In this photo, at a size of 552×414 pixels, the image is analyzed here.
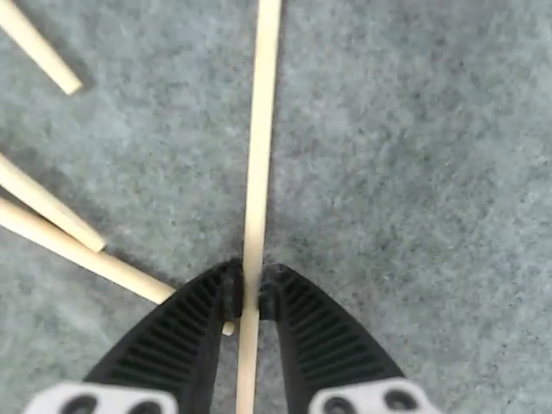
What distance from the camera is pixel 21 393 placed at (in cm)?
10.7

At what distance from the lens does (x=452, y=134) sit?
0.118 meters

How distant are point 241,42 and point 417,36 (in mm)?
49

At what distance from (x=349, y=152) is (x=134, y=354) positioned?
7.6cm

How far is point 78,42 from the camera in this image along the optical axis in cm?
9.2

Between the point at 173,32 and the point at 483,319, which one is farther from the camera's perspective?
the point at 483,319

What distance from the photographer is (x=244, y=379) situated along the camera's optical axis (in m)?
0.126

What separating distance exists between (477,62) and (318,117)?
50 millimetres

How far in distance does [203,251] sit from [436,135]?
0.077 metres

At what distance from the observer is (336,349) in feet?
0.301

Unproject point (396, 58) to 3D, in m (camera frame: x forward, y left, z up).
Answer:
(0.109, -0.031, 0.042)

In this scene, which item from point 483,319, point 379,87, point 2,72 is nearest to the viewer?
point 2,72

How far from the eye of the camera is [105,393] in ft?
0.245

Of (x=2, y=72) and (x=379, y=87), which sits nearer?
(x=2, y=72)

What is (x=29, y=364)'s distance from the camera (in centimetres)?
10.5

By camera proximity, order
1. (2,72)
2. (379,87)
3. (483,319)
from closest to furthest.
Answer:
1. (2,72)
2. (379,87)
3. (483,319)

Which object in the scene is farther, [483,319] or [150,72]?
[483,319]

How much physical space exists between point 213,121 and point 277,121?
17 mm

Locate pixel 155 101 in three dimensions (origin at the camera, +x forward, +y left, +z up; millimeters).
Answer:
(100, 33, 27)

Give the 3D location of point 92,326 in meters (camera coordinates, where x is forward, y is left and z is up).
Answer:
(0.107, 0.052, -0.032)

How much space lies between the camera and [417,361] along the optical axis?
0.134 m

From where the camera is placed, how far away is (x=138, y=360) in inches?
3.37

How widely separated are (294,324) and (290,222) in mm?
29
